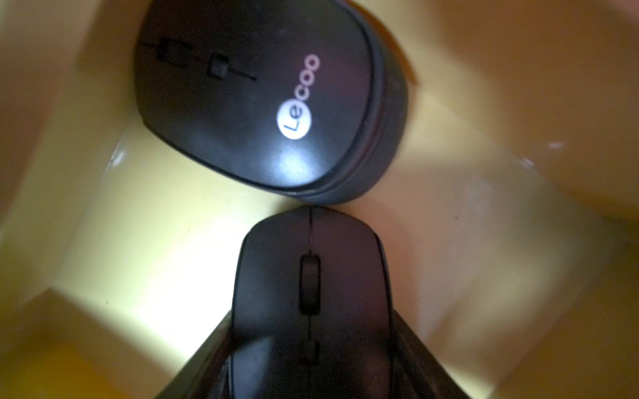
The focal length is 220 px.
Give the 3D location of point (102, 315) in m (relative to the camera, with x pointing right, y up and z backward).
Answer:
(-0.106, -0.056, -0.111)

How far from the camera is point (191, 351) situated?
10.9cm

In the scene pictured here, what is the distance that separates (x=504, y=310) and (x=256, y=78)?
0.124 meters

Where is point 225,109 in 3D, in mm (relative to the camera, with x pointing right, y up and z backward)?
(-26, 24, -67)

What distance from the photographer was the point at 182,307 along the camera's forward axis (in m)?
0.107

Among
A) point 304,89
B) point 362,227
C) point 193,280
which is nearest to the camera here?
point 304,89

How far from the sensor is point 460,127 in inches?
3.43

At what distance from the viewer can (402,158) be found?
91 mm

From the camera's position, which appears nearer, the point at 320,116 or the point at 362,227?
the point at 320,116

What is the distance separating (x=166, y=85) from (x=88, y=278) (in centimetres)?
10.4

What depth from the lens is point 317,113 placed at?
0.204 feet

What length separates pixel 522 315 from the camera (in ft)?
0.297

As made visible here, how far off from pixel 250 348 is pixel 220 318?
0.046 metres

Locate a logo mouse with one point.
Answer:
[256,103]

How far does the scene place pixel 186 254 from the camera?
104 mm

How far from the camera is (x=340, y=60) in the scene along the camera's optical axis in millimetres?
61

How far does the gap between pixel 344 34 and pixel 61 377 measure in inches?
6.96

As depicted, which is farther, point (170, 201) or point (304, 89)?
point (170, 201)
